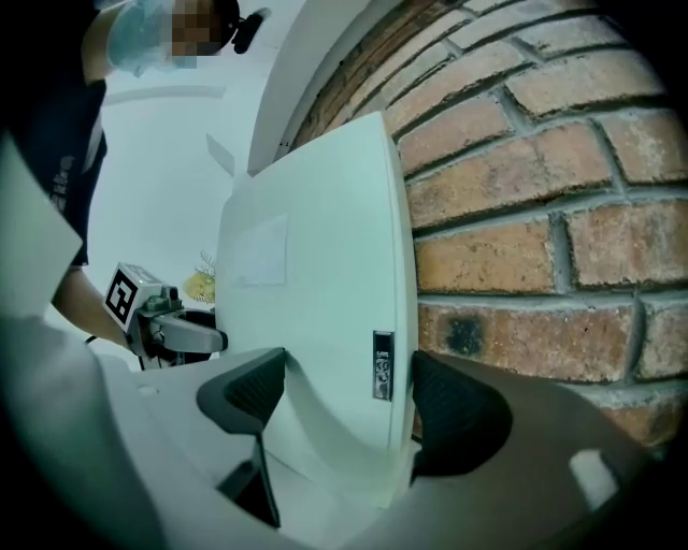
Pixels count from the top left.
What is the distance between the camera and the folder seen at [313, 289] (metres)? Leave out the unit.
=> 0.089
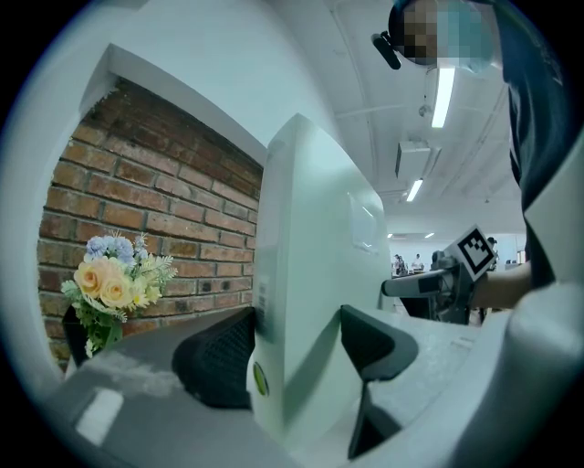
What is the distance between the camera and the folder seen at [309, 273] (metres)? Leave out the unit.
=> 0.076
